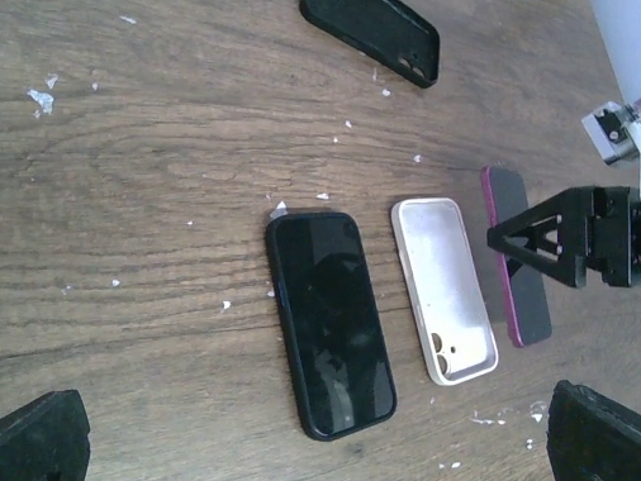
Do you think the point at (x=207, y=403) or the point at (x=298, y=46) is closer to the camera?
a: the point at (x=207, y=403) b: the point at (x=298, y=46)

a

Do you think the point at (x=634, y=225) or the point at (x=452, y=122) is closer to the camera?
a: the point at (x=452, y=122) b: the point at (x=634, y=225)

b

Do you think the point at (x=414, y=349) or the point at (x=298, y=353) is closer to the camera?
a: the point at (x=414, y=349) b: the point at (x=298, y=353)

b

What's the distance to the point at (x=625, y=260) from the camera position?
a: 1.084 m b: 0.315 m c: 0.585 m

b

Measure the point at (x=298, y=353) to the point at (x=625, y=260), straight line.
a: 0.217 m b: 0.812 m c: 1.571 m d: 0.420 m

a

